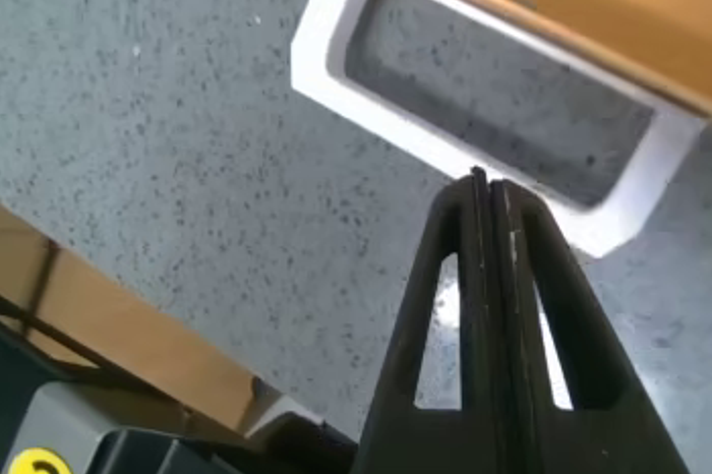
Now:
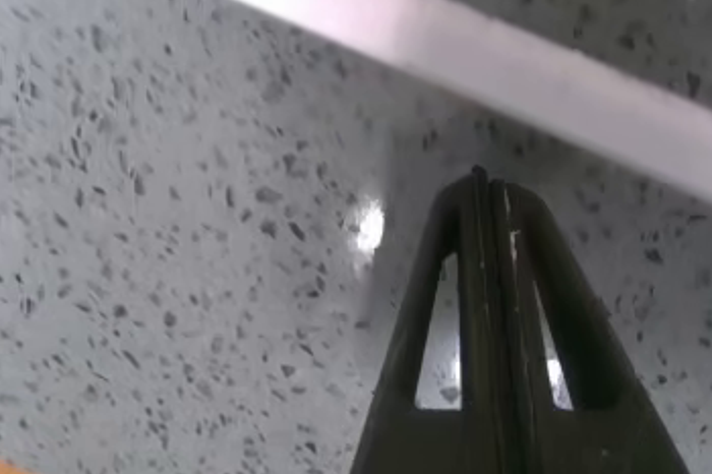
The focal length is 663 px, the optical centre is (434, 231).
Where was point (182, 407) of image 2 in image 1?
[288, 309]
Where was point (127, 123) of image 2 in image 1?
[286, 162]
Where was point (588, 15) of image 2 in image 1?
[496, 135]
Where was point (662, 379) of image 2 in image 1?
hidden
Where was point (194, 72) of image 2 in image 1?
[321, 142]
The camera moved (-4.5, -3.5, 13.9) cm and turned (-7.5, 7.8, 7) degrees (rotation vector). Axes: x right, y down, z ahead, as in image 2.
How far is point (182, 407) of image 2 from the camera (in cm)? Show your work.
Same point in image 1: (288, 309)
Lens distortion: small
Corrected for the turn = (288, 309) rotated by (7.5, -7.8, -7) degrees = (197, 247)
Parallax in y = 247 - 407 = -160 px
Pixels from centre = 247 - 231 = 16 px
Depth = (focal length × move down - pixels from centre × move ahead) / parallax = (663 × (-3.5) - 16 × 13.9) / (-160) = (-2320.5 - 222.4) / (-160) = -2542.9 / (-160) = 15.9 cm
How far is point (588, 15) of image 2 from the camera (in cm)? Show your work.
Same point in image 1: (496, 135)
Lens distortion: small
Corrected for the turn = (496, 135) rotated by (7.5, -7.8, -7) degrees = (388, 43)
Parallax in x = 388 - 588 = -200 px
Pixels from centre = 388 - 434 = -46 px
Depth = (focal length × move right - pixels from centre × move ahead) / parallax = (663 × (-4.5) - (-46) × 13.9) / (-200) = (-2983.5 - (-639.4)) / (-200) = -2344.1 / (-200) = 11.7 cm
